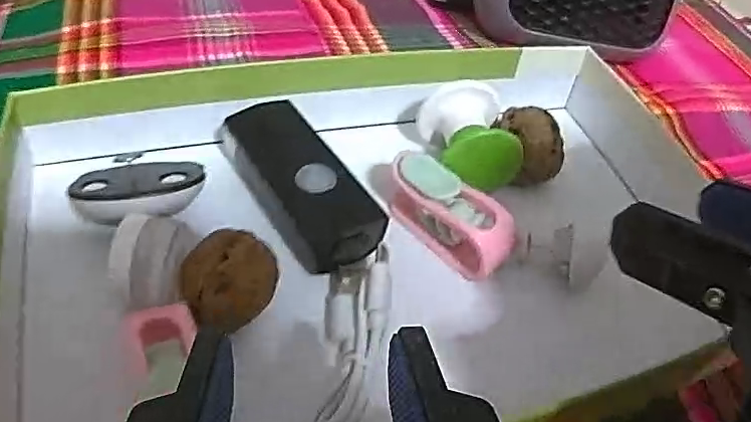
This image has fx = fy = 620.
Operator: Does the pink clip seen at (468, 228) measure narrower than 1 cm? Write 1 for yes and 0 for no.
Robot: 0
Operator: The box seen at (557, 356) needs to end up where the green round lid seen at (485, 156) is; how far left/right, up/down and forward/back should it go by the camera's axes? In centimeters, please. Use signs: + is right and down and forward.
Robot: [-1.8, -6.4, 2.7]
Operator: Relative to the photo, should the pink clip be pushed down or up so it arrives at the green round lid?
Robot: up
